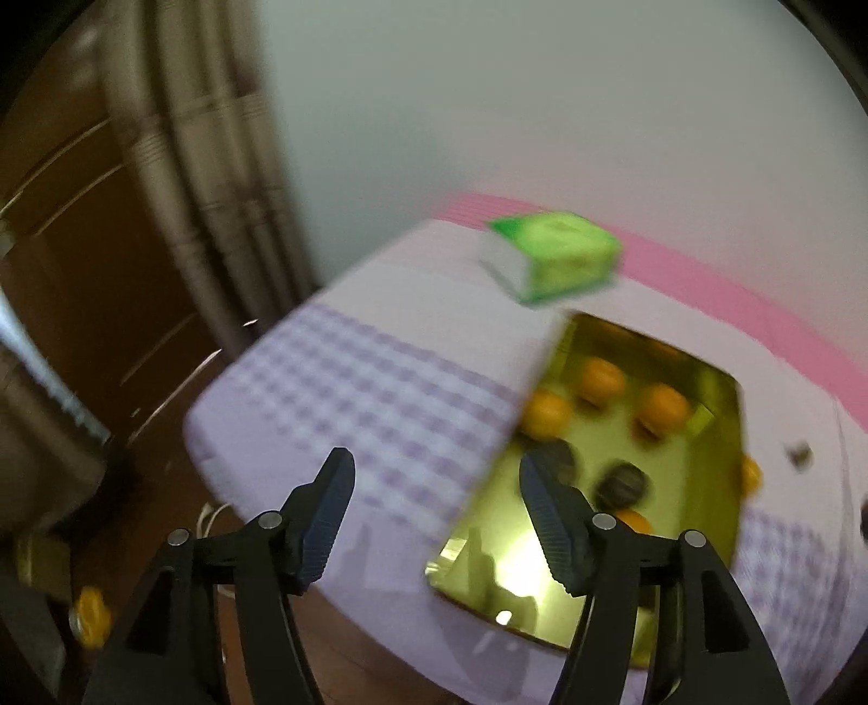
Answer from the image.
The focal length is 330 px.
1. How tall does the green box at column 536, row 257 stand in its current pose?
It stands 6.4 centimetres high.
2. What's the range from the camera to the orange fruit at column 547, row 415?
I'd estimate 21.3 centimetres.
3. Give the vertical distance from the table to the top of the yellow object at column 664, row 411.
Its top is 3.4 centimetres up.
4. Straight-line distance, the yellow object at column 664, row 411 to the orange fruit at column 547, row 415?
Best guess: 9.9 centimetres.
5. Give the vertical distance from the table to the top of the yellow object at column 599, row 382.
It reaches 3.1 centimetres.
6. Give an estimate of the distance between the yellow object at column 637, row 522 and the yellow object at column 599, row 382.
Roughly 11.3 centimetres.
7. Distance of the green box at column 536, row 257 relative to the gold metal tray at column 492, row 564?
I'd say 26.6 centimetres.
